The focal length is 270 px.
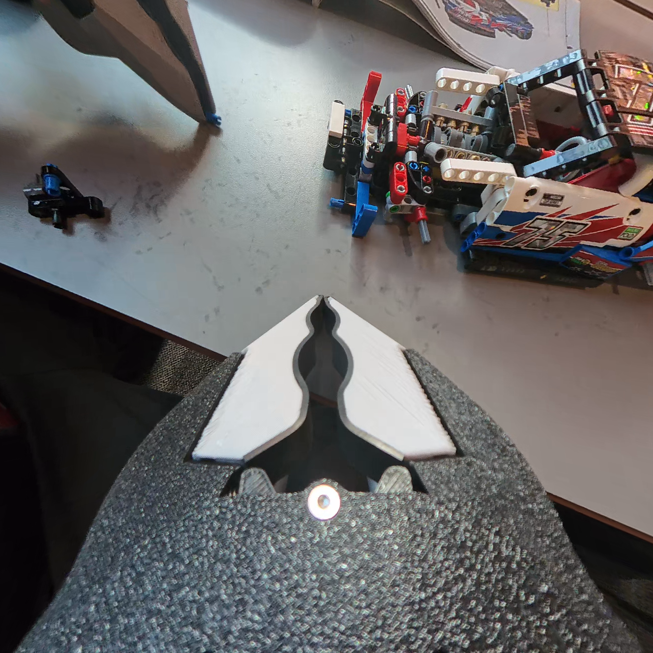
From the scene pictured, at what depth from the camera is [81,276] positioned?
5.42 inches

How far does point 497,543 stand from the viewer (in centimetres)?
4.6

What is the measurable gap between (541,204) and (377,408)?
150mm

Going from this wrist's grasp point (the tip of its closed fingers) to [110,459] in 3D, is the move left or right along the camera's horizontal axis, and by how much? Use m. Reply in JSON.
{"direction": "left", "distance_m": 0.156}

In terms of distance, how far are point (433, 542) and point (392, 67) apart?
314 millimetres

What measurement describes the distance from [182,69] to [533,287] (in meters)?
0.25

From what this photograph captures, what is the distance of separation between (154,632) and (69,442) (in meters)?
0.23

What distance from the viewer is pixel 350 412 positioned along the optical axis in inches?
2.92

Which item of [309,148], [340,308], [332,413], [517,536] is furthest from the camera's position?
[309,148]

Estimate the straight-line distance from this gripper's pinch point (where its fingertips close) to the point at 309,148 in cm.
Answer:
11.4

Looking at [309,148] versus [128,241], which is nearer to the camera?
[128,241]

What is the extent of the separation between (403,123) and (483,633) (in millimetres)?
214

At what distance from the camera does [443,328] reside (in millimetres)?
164

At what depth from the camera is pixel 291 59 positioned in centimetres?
21.1

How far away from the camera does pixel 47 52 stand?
0.570ft

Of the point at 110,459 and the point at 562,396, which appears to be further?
the point at 110,459

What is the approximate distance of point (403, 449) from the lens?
0.213 ft

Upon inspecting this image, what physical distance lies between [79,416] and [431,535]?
26.7 centimetres

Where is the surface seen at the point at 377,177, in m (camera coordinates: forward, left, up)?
(0.174, -0.032, 0.095)

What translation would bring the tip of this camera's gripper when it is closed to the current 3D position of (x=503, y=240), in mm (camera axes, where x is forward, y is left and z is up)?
(13, -107, 38)

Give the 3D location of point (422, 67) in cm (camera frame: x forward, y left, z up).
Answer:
(23.6, -8.3, 22.3)

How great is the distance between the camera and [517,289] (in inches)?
7.15

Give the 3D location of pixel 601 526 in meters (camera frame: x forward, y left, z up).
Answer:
(0.215, -0.216, -0.157)

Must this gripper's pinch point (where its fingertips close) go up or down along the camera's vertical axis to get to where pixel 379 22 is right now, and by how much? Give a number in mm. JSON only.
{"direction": "up", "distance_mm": 257}

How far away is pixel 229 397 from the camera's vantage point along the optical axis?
7.8cm

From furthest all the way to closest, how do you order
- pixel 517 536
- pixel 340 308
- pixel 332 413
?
pixel 332 413 > pixel 340 308 > pixel 517 536
